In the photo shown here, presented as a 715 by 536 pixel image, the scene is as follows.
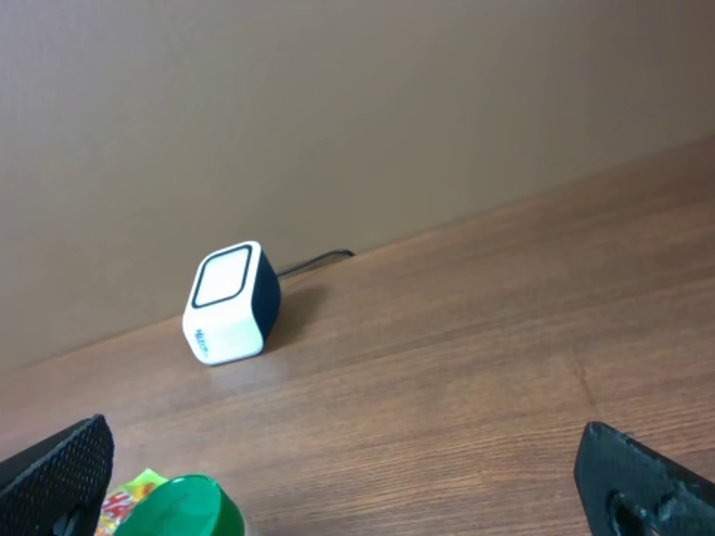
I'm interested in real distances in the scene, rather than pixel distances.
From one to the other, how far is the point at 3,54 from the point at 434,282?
0.558 metres

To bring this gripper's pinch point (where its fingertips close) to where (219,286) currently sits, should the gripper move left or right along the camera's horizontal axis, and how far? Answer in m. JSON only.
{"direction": "left", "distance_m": 0.151}

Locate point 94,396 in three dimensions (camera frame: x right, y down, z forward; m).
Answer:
(-0.325, 0.159, 0.585)

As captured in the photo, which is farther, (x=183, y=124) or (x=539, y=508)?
(x=183, y=124)

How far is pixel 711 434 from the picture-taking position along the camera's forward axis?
0.851 feet

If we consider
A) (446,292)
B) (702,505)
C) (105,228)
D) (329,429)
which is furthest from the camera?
(105,228)

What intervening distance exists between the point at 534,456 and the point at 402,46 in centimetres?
42.4

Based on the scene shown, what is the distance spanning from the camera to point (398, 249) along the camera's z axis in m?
0.609

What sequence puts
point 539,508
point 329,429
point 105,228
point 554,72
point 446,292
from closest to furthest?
point 539,508
point 329,429
point 446,292
point 554,72
point 105,228

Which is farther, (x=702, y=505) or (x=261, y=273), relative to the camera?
(x=261, y=273)

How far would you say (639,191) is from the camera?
503 mm

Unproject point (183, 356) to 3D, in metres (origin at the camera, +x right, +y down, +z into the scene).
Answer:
(-0.212, 0.108, 0.584)

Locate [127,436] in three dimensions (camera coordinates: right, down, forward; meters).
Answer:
(-0.232, 0.171, 0.479)

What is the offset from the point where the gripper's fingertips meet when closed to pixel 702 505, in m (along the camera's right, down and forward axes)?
(0.048, -0.003, -0.030)

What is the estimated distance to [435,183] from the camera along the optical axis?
594 mm

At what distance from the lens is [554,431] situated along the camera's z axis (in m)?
0.298

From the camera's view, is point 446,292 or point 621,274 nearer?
point 621,274

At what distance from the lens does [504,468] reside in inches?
11.38

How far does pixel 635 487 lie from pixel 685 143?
606 mm

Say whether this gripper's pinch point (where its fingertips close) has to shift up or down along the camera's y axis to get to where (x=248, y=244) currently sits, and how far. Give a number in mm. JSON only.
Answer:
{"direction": "up", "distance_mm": 62}

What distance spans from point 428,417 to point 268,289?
267 mm

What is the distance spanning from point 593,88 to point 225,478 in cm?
53.3

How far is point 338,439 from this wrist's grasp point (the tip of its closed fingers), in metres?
0.284

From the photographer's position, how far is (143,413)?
50.6 centimetres

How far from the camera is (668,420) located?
27.5 centimetres

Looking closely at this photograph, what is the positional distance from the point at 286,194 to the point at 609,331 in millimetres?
401

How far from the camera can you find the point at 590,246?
452 millimetres
